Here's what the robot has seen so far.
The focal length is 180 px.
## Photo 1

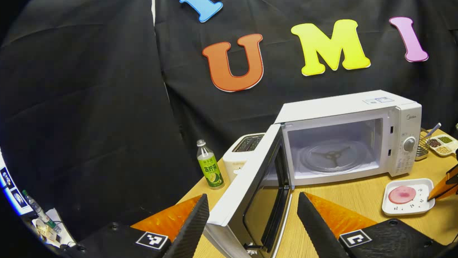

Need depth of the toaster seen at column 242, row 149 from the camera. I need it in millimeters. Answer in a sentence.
The toaster seen at column 242, row 149 lies at roughly 520 millimeters from the camera.
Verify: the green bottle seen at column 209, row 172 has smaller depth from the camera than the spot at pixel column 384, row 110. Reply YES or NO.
NO
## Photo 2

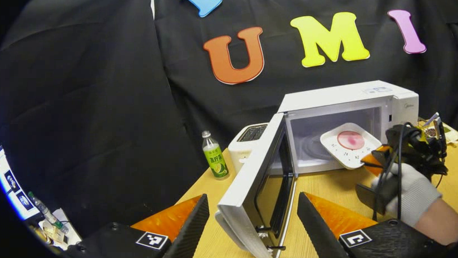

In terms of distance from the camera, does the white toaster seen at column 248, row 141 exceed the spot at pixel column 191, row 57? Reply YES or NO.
NO
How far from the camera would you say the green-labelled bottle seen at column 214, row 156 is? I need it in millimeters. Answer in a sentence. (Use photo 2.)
The depth of the green-labelled bottle seen at column 214, row 156 is 583 millimeters.
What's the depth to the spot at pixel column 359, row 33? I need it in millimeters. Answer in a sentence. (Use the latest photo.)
Measured from the camera, the spot at pixel column 359, row 33 is 558 millimeters away.
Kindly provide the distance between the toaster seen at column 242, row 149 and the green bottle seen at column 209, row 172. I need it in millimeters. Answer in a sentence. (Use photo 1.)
distance from the toaster seen at column 242, row 149 to the green bottle seen at column 209, row 172 is roughly 154 millimeters
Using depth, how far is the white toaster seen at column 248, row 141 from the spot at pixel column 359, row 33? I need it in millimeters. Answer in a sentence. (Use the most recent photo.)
Taking depth into account, the white toaster seen at column 248, row 141 and the spot at pixel column 359, row 33 are 781 millimeters apart.
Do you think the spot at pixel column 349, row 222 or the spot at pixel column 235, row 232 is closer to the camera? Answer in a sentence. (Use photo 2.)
Between the spot at pixel column 349, row 222 and the spot at pixel column 235, row 232, the one that comes first in depth is the spot at pixel column 349, row 222.
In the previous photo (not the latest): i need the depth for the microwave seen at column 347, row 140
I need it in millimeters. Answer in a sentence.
Along the camera's viewing axis, the microwave seen at column 347, row 140 is 562 millimeters out.
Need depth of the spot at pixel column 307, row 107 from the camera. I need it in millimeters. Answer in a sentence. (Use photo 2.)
The camera is separated from the spot at pixel column 307, row 107 by 403 millimeters.
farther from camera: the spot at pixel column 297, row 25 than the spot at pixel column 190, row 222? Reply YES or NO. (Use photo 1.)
YES
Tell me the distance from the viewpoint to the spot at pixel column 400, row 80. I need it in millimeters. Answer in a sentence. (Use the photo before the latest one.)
The spot at pixel column 400, row 80 lies at roughly 517 millimeters from the camera.
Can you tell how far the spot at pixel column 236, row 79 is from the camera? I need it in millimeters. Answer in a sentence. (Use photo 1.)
From where the picture was taken, the spot at pixel column 236, row 79 is about 805 millimeters away.
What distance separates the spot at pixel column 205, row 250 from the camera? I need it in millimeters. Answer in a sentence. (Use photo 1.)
Looking through the camera, the spot at pixel column 205, row 250 is about 330 millimeters away.
